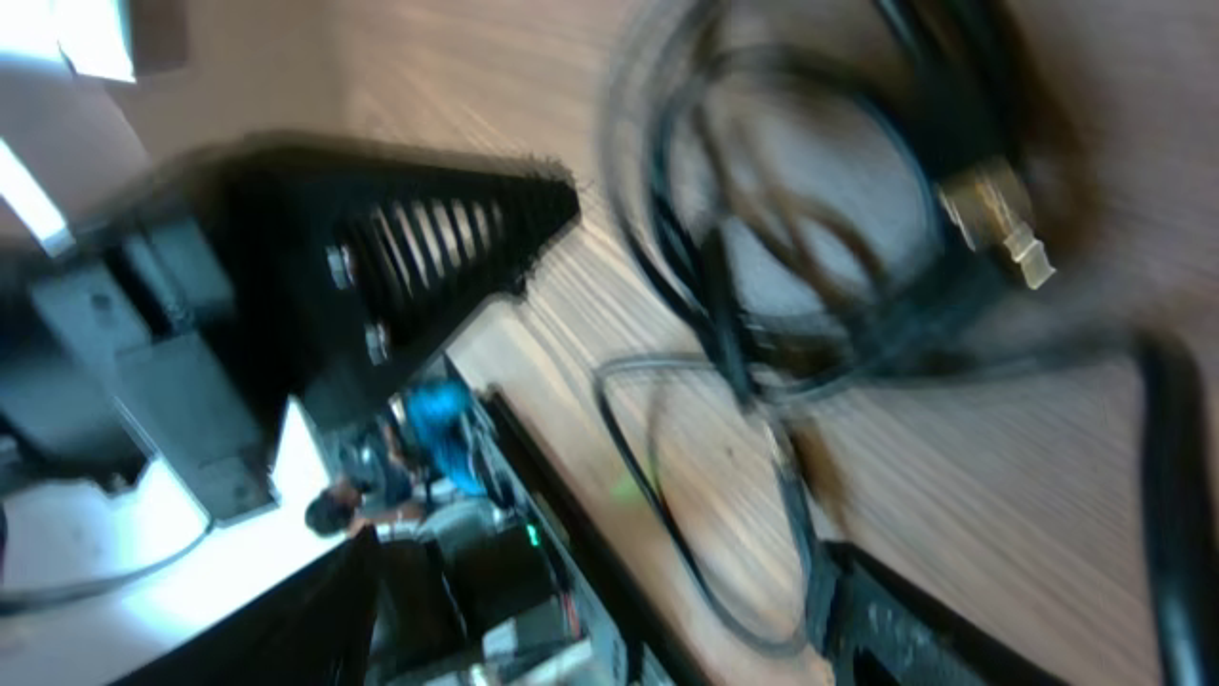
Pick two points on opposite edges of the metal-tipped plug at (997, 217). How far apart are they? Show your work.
Physical span ≈ 2.6 cm
Edges: (968, 172), (1040, 284)
Span in pixels = √((1040 - 968)² + (284 - 172)²) = 133 px
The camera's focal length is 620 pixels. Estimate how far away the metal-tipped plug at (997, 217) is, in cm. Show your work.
Depth = focal length · physical span / span in pixels = 620 · 2.6 / 133 = 12.1 cm
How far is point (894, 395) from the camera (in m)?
0.158
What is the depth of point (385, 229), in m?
0.145
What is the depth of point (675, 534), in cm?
30.1
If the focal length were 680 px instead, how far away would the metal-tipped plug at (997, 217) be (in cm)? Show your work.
Depth = focal length · physical span / span in pixels = 680 · 2.6 / 133 = 13.3 cm
